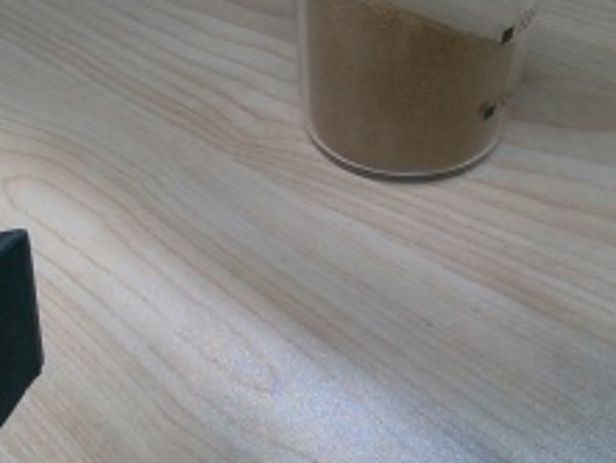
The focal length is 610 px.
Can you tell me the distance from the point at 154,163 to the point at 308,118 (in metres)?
0.038

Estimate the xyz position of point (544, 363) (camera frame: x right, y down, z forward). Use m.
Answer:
(0.041, 0.023, 0.107)

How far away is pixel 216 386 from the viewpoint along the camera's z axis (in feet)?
0.349

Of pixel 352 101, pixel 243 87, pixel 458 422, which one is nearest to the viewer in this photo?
pixel 458 422

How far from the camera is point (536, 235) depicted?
12.6 centimetres

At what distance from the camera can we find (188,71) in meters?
0.167

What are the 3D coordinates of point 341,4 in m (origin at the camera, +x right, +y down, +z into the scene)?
(0.006, -0.043, 0.114)

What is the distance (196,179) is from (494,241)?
6.7cm

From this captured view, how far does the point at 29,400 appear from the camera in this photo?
105 millimetres

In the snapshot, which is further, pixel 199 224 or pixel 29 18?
pixel 29 18

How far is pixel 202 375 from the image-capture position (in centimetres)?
10.8

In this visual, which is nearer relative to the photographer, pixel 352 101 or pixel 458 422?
pixel 458 422

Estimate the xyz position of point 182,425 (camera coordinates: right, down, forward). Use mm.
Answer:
(-21, 33, 102)

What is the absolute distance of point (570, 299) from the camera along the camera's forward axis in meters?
0.116

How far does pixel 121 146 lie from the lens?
14.8 centimetres

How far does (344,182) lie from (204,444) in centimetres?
6.4

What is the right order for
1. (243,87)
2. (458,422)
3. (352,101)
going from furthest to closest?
1. (243,87)
2. (352,101)
3. (458,422)

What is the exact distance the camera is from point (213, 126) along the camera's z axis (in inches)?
5.94

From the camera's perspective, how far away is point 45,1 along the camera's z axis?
0.197 metres

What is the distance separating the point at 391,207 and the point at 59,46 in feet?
0.382

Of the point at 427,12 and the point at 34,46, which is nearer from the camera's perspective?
the point at 427,12

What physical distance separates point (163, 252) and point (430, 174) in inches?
2.39

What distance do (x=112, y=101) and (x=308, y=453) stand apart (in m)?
0.107
